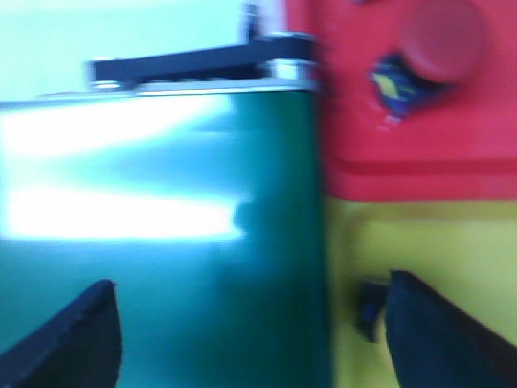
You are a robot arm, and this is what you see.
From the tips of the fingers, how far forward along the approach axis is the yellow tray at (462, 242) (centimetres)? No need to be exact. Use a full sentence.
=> In the gripper's forward direction, the gap from the tips to the yellow tray at (462, 242) measures 15 centimetres.
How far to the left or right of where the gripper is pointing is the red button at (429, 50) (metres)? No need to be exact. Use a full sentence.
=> For the fingers to line up with the red button at (429, 50), the hand should shift 0.07 metres right.
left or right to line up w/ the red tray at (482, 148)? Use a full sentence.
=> Compared with the jaws, the red tray at (482, 148) is off to the right.
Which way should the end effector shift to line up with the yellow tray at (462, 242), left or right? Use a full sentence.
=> To center on the yellow tray at (462, 242), the arm must translate right.
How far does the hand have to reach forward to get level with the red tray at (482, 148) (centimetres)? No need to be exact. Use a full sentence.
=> Along the gripper's pointing direction, the red tray at (482, 148) lies ahead of the fingertips by 17 centimetres.
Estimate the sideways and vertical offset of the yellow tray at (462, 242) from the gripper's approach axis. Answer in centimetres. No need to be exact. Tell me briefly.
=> Shift 12 centimetres right and 6 centimetres down.
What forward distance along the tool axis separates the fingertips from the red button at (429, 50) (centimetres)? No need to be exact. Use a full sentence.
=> Projected onto the approach axis, the distance from the fingertips to the red button at (429, 50) comes to 11 centimetres.
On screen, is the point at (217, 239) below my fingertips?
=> No.
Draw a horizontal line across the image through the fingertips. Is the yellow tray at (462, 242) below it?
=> No.
